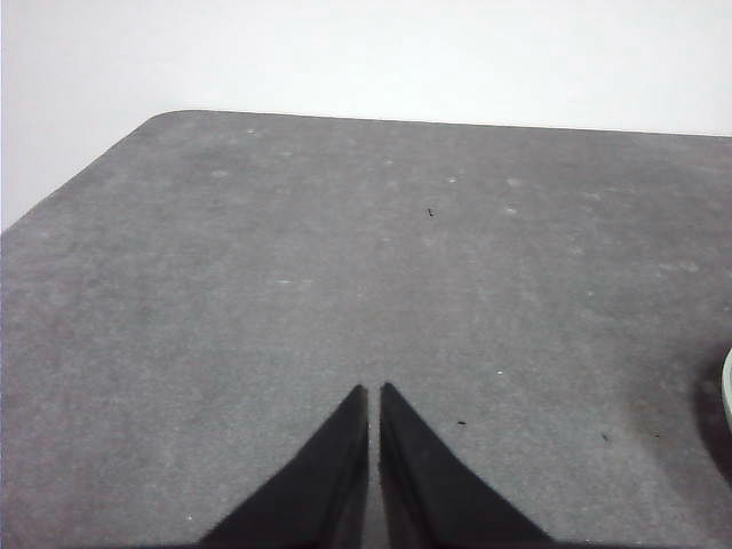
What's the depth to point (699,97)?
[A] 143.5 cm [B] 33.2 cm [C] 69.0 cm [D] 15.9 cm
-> [C] 69.0 cm
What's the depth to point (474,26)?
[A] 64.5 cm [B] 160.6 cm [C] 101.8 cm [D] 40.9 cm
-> [A] 64.5 cm
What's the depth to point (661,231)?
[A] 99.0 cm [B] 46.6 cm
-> [B] 46.6 cm
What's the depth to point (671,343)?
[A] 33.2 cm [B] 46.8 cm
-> [A] 33.2 cm
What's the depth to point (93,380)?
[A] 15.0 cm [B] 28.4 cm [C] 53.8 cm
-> [B] 28.4 cm
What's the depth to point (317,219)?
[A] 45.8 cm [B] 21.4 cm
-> [A] 45.8 cm
